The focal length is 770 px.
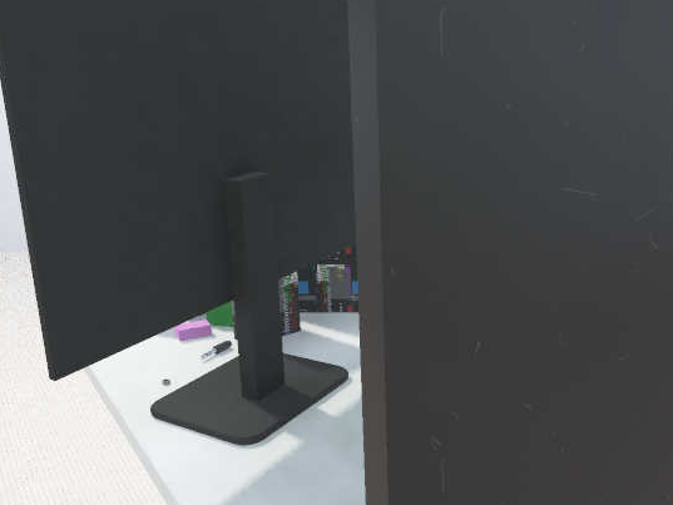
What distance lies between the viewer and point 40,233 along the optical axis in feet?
2.222

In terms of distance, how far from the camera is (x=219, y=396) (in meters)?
0.947

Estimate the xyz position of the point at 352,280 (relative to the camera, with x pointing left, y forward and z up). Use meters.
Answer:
(-0.026, 1.232, -0.044)

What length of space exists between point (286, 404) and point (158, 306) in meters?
0.211

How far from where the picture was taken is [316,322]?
1211 millimetres

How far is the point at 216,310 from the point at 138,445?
364 millimetres

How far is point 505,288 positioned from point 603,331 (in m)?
0.073

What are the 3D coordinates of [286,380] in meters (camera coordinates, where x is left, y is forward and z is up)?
(0.064, 0.985, -0.164)

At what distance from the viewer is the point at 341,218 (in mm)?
1092

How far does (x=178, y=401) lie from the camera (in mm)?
938

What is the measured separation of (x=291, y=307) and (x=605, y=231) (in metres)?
0.816

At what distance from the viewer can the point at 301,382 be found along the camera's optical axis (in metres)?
0.976

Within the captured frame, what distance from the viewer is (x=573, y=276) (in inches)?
14.50

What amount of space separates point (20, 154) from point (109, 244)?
129 millimetres

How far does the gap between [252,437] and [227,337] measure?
0.335 m

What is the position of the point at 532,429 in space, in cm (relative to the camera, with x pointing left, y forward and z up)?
(-9.6, 37.8, -8.6)

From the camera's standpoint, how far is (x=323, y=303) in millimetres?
1250

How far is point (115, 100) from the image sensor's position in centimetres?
73.2
